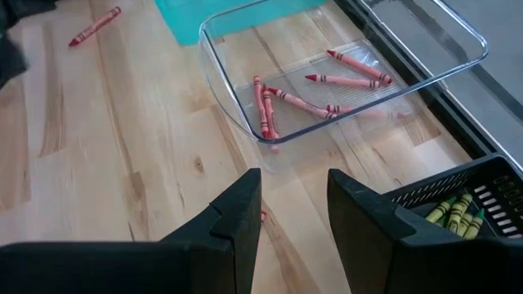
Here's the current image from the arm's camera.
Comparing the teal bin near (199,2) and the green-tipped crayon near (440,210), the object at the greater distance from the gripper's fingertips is the teal bin.
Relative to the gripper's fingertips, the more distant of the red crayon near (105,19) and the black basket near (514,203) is the red crayon.
